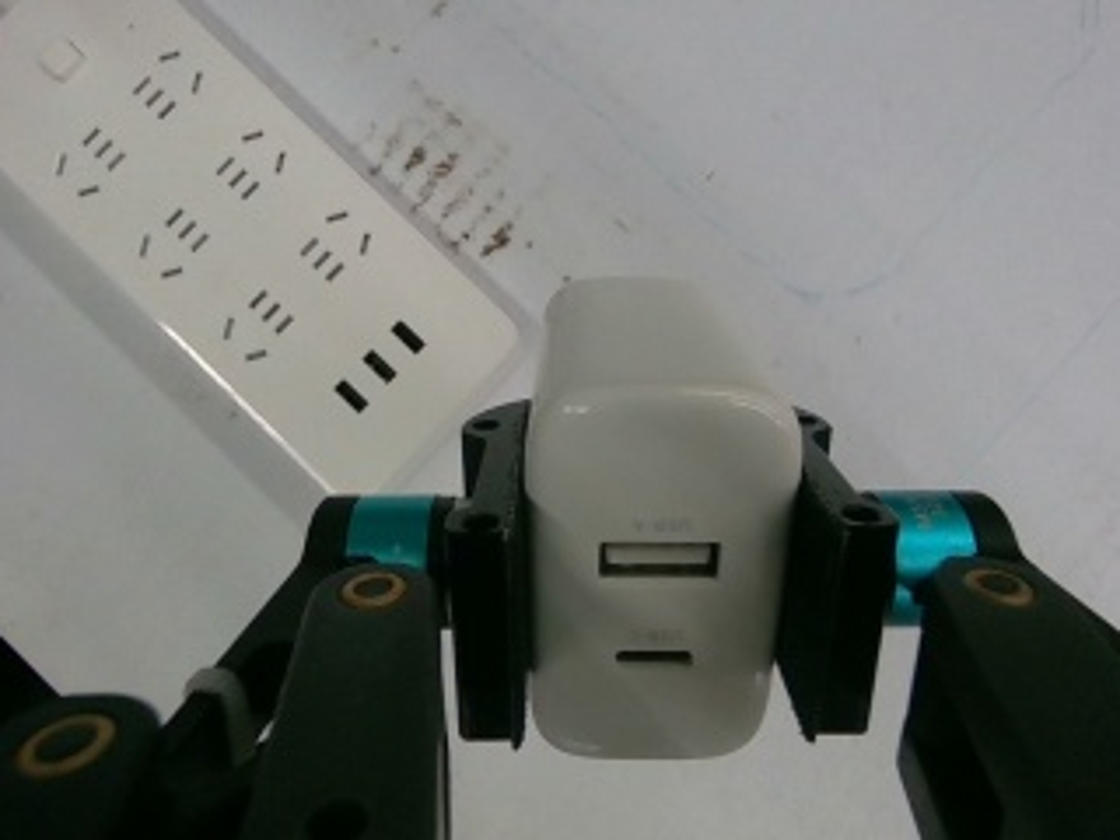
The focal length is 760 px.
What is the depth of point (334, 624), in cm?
6.6
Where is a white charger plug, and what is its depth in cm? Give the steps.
Position in the image: (666, 442)
Edge pixels: (533, 519), (789, 519)
Apparent size = 789 - 533 = 256 px
True size ~ 2.9 cm
Distance from the camera = focal length * true size / apparent size = 760 * 2.9 / 256 = 8.6 cm
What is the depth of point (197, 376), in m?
0.283
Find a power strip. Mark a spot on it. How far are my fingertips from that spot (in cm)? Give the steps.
Where the fingertips would meet: pixel (618, 477), depth ~ 11.2 cm
Power strip: pixel (243, 236), depth ~ 25.7 cm
Ahead = object depth - fingertip depth = 25.7 - 11.2 = 14.5 cm
Right of the fingertips ~ -11.6 cm
Down from the fingertips ~ -7.1 cm
Total distance = sqrt(ahead**2 + right**2 + down**2) = sqrt(14.5**2 + (-11.6)**2 + (-7.1)**2) = 19.9 cm
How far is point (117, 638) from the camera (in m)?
0.280
